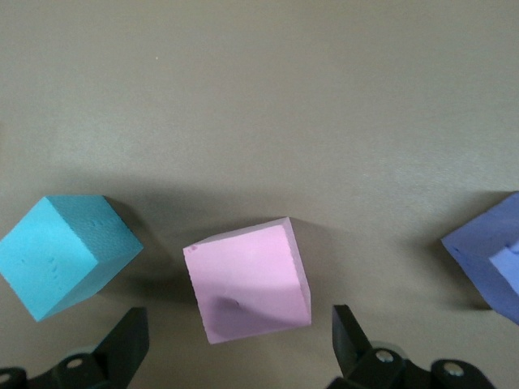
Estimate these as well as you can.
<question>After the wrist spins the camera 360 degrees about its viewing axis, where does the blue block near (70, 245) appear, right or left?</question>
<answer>left</answer>
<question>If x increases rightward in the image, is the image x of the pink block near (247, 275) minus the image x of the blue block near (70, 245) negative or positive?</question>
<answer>positive</answer>
